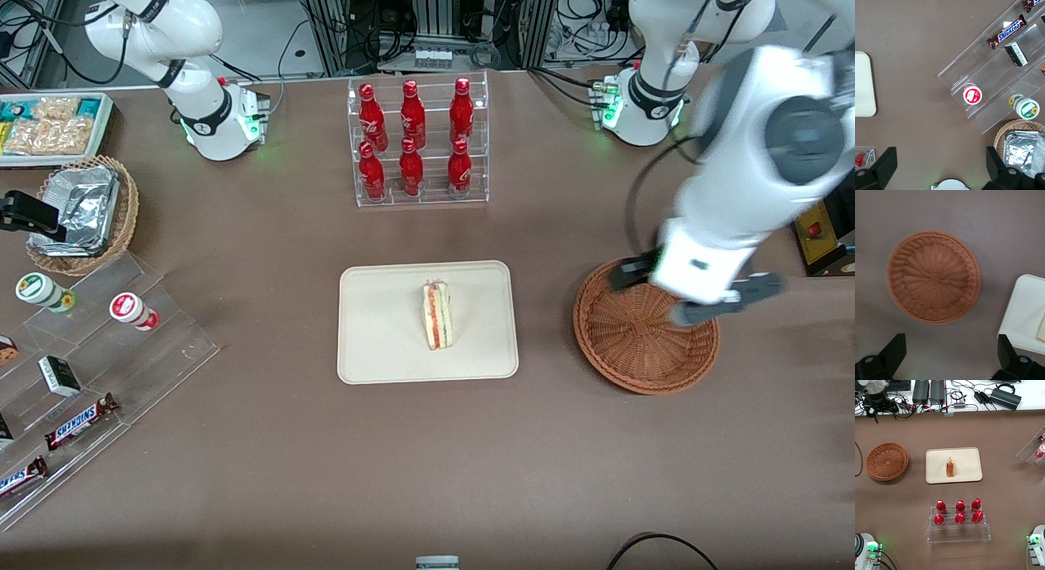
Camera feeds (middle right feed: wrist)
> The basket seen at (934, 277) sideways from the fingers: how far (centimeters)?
8.7 to the left
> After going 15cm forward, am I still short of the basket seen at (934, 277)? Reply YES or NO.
YES
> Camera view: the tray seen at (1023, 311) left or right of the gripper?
right
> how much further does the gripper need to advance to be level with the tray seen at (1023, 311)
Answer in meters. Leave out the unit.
0.365
